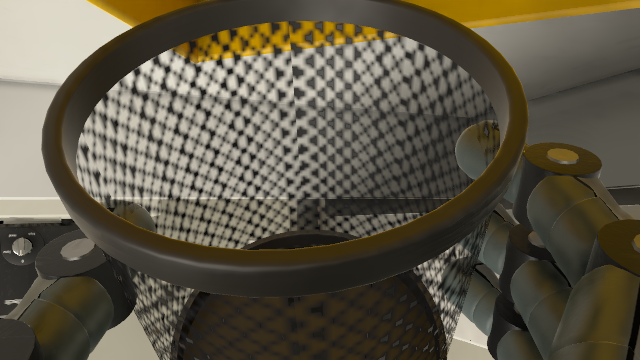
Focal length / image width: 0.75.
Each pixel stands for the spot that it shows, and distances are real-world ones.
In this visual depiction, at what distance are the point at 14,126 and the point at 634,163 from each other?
1.358 feet

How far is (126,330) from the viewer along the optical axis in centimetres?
135.3

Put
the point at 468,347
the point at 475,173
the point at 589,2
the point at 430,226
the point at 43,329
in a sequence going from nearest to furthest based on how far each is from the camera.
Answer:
the point at 430,226 → the point at 43,329 → the point at 475,173 → the point at 589,2 → the point at 468,347

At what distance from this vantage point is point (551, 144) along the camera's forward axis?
3.79 inches

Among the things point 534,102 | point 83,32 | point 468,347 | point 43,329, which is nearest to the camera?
point 43,329

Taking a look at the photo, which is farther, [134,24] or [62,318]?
[134,24]

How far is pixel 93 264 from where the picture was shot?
0.315 feet

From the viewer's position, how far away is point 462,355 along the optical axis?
1.092 metres

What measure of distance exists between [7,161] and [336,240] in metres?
0.254

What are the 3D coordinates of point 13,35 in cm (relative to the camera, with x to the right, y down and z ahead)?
(-15.5, -7.3, 24.7)

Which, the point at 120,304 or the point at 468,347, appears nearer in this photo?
the point at 120,304

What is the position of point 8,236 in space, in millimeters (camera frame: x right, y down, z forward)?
(-590, 107, 921)

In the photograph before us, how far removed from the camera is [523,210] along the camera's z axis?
95 mm

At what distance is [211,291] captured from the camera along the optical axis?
0.061 m

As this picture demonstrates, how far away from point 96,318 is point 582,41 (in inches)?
11.09

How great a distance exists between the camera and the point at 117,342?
1341mm

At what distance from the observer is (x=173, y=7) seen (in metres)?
0.144

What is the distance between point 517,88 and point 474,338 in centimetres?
11.8

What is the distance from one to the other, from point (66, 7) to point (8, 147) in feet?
0.480

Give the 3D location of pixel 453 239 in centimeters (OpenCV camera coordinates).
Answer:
(1.8, 0.8, 6.5)

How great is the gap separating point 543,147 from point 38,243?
103.7 cm

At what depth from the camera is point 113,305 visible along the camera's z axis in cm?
10.1

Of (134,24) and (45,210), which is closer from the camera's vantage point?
(134,24)
